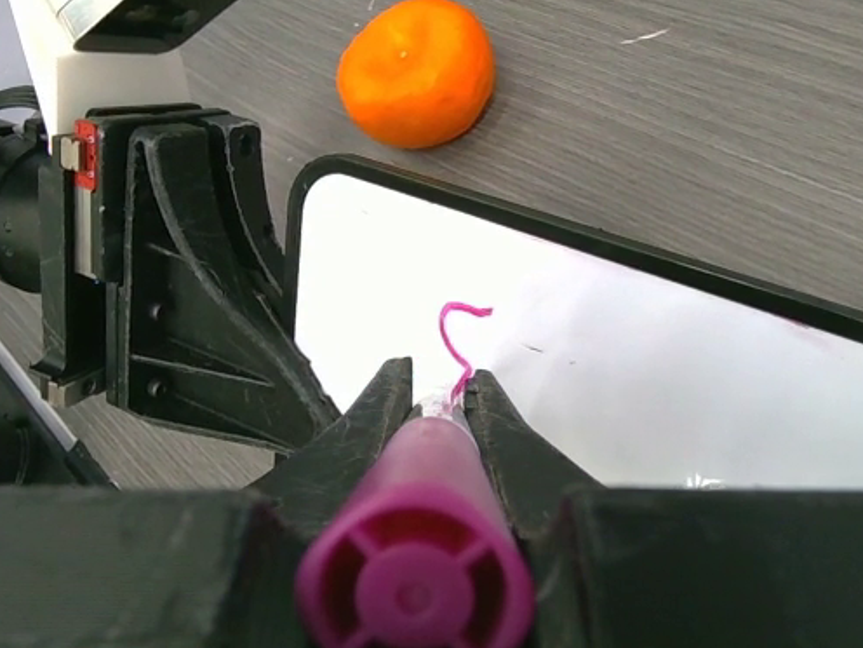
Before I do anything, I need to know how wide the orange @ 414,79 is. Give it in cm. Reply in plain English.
The orange @ 414,79 measures 8.2 cm across.
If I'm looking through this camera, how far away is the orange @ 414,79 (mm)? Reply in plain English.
Looking through the camera, the orange @ 414,79 is about 339 mm away.
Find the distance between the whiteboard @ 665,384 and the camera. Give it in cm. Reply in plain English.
The whiteboard @ 665,384 appears at a camera distance of 16.8 cm.
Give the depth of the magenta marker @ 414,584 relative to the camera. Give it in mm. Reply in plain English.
The magenta marker @ 414,584 is at a depth of 55 mm.
